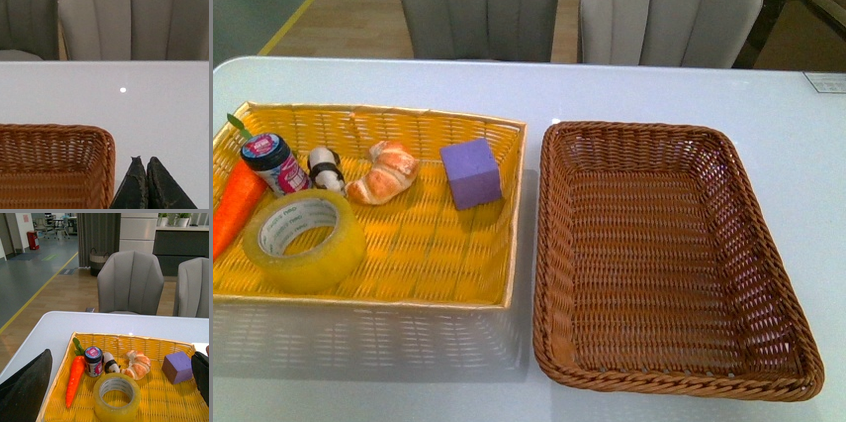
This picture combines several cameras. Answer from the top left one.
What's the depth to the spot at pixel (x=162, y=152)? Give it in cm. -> 52.1
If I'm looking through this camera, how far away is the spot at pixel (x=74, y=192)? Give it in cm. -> 44.9
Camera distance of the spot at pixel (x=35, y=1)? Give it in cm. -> 110.0
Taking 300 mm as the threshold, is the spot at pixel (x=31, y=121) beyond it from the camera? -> yes
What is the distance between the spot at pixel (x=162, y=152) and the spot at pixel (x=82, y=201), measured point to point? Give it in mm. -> 152
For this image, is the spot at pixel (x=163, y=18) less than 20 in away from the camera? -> no
